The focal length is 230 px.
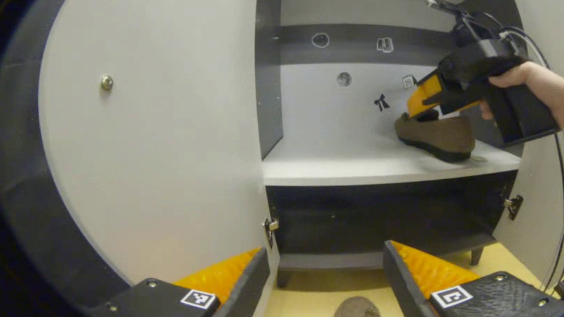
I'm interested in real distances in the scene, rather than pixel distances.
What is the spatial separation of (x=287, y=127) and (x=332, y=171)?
0.259 metres

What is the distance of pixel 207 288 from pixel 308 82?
498 mm

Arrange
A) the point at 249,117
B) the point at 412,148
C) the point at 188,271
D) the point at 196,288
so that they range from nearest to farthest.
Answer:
the point at 196,288
the point at 188,271
the point at 249,117
the point at 412,148

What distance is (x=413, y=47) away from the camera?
15.91 inches

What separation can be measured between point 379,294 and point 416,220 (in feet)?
0.686

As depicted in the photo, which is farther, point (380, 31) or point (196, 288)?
point (380, 31)

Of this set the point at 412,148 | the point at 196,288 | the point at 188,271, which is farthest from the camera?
the point at 412,148

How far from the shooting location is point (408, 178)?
10.68 inches

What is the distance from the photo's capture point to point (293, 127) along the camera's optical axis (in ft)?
1.760

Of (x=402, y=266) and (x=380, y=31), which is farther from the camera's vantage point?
(x=380, y=31)

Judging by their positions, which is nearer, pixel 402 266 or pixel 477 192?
pixel 402 266

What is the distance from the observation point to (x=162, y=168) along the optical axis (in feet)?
0.434

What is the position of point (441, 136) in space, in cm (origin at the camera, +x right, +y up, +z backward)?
(24.2, 3.4, -27.7)

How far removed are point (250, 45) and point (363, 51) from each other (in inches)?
12.69

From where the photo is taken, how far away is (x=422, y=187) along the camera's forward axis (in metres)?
0.491

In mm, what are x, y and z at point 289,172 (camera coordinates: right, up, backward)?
(11, -23, -322)

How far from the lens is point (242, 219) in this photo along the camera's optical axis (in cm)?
25.0

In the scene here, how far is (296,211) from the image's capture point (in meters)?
0.508

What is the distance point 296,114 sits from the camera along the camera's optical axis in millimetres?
525

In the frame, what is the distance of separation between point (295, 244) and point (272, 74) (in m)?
0.385

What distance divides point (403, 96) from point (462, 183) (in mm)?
306

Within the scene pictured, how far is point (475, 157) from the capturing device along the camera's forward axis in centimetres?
28.5

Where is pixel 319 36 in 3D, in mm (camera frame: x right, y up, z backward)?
(80, 327, -452)
